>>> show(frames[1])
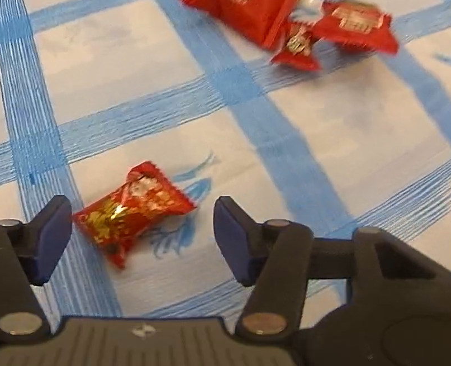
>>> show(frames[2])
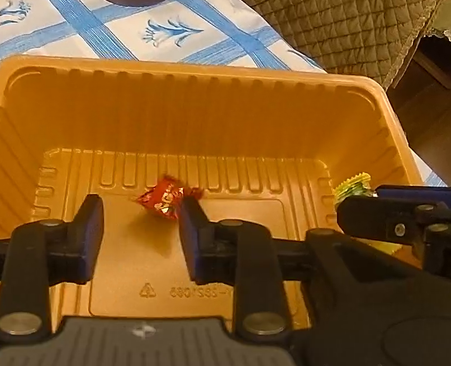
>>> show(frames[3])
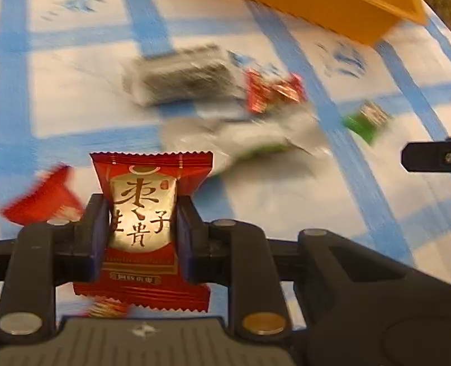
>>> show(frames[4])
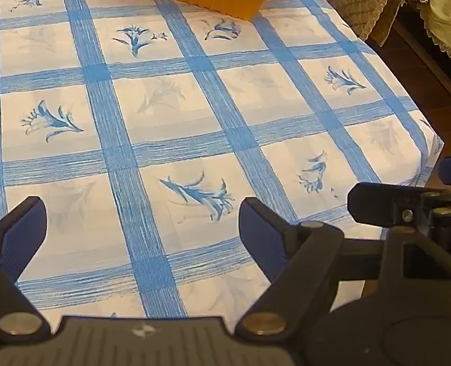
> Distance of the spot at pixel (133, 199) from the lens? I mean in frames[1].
17.8 centimeters
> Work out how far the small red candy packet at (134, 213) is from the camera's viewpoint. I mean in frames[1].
17.6 centimeters
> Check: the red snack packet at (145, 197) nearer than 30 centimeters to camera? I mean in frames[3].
yes
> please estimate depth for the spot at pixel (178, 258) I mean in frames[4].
32.8 centimeters
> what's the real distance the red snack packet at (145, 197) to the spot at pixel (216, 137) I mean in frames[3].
14.7 centimeters
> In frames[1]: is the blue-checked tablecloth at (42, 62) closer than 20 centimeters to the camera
no
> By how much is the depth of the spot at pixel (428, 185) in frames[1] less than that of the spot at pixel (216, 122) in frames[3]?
7.0 centimeters
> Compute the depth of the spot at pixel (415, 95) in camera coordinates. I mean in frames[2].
165.2 centimeters
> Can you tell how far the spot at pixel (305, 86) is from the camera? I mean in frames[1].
24.2 centimeters
